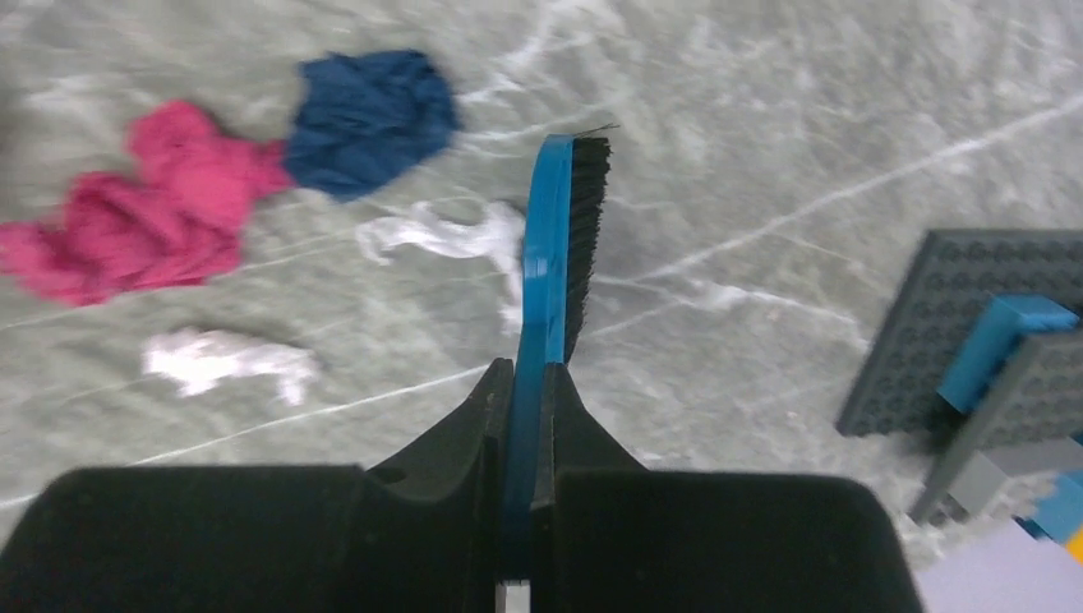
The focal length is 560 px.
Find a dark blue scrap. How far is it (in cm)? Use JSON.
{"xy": [377, 120], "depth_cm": 17.5}
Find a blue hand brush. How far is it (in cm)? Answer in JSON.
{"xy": [574, 156], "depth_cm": 19.3}
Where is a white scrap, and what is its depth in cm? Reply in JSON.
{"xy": [197, 356], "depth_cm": 20.8}
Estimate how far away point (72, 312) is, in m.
0.201
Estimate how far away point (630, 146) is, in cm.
21.1
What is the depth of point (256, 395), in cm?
23.6
